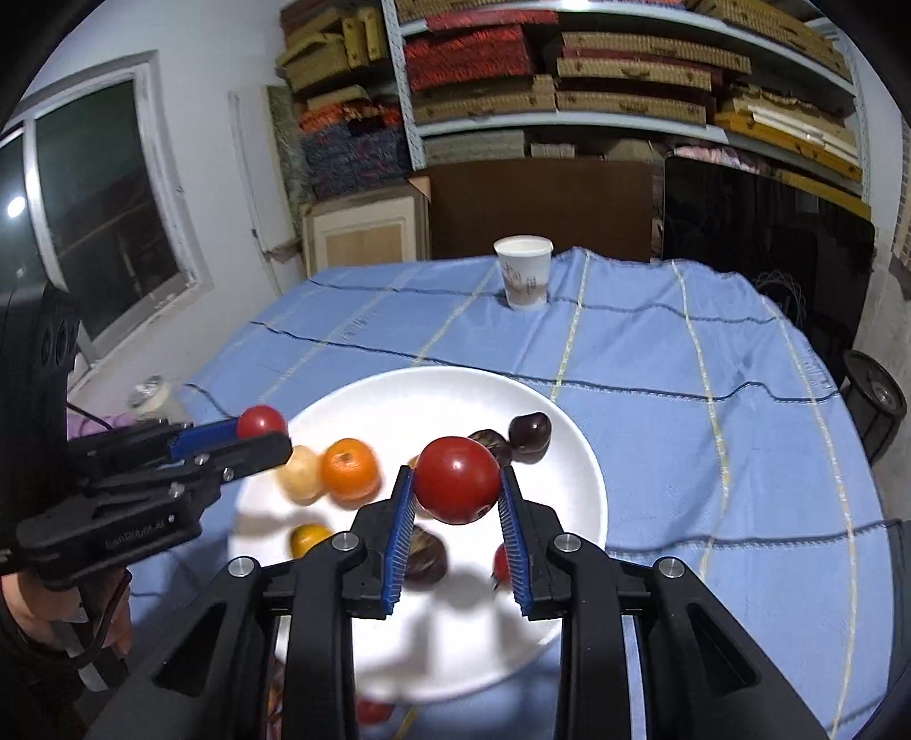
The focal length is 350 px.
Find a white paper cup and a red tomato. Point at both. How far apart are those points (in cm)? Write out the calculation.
White paper cup: pixel (523, 258), depth ~ 39.6 cm
Red tomato: pixel (456, 476), depth ~ 10.8 cm
Offset across the image ~ 20.0 cm
Depth offset = 39.6 - 10.8 = 28.8 cm
Distance = sqrt(offset across the image**2 + depth offset**2) = sqrt(20.0**2 + 28.8**2) = 35.1 cm
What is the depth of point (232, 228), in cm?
114.0
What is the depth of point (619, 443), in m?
0.264
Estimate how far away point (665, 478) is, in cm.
22.8
